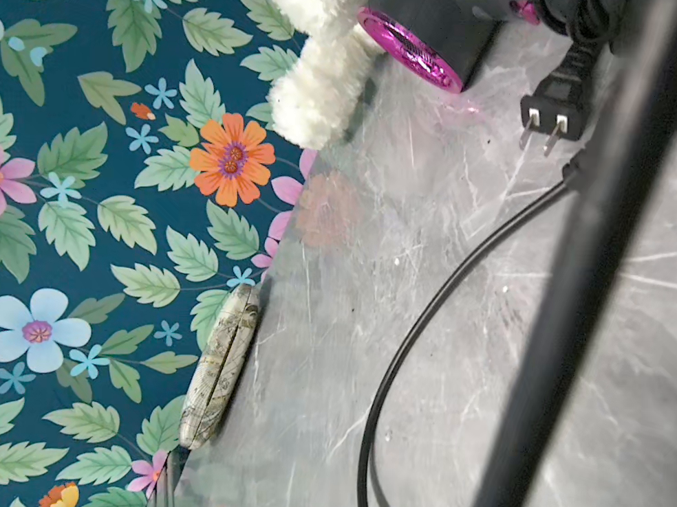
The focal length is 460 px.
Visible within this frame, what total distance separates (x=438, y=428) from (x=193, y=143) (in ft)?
1.653

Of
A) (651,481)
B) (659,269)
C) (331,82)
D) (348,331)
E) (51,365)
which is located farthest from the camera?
(51,365)

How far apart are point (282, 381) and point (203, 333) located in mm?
285

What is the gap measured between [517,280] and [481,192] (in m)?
0.065

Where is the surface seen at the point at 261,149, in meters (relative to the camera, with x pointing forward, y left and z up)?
(0.638, 0.089, 0.122)

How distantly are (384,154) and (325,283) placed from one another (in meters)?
0.109

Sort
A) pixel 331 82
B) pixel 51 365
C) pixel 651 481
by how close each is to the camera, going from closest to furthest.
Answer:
1. pixel 651 481
2. pixel 331 82
3. pixel 51 365

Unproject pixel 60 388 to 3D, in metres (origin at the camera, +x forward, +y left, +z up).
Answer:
(0.612, 0.311, -0.150)

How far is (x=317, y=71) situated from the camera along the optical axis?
1.393ft

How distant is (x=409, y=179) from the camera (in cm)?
32.6

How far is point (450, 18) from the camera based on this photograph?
0.853 feet

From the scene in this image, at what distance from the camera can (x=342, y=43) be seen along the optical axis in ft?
1.393

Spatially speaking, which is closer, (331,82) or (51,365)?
(331,82)

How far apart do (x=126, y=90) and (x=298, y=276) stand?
0.295 meters

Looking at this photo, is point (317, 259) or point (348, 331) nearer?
point (348, 331)

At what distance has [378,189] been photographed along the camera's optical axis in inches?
14.50

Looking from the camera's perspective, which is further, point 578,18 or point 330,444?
point 330,444

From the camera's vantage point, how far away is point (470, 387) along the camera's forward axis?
19.1 cm

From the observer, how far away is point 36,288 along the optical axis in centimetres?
59.2

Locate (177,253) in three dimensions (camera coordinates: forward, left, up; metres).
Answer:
(0.628, 0.188, -0.003)

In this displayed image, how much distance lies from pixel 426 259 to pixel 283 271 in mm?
271

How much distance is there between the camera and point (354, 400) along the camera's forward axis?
0.908ft

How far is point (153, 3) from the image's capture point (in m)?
0.585
